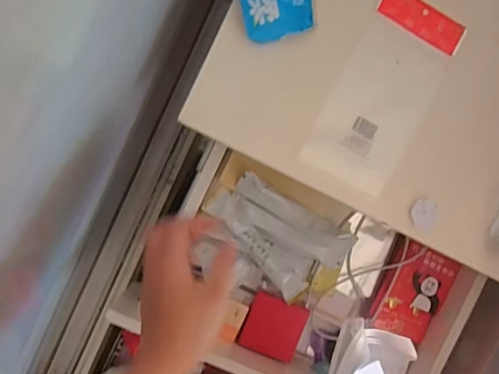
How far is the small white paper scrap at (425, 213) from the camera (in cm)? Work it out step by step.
Endpoints: (423, 196), (423, 230)
Real span ≈ 3.7 cm
Span in pixels = 230 - 196 = 34 px
Focal length ≈ 490 px
Distance = focal length * real span / span in pixels = 490 * 3.7 / 34 = 53.3 cm
